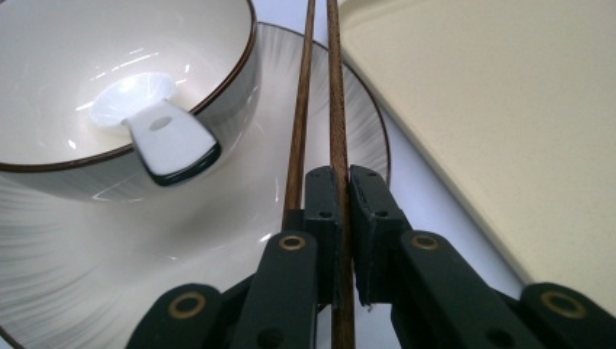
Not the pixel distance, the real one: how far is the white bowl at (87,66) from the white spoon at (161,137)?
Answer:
about 4.3 in
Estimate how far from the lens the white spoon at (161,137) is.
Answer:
about 3.1 in
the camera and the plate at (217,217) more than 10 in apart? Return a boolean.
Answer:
false
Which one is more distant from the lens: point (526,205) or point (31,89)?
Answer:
point (526,205)
